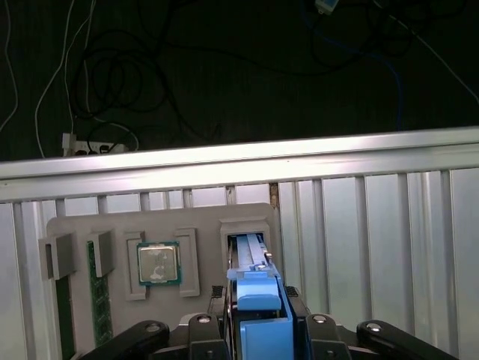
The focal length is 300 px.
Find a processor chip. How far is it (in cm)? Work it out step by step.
Position in the image: (159, 264)
Opposite edges: (157, 243), (159, 283)
Span in pixels = √((159 - 157)² + (283 - 243)²) = 40 px
True span ≈ 3.6 cm
Depth = focal length × true span / span in pixels = 300 × 3.6 / 40 = 27.0 cm
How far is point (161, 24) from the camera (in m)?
1.097
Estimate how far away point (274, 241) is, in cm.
27.4
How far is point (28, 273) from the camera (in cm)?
27.5
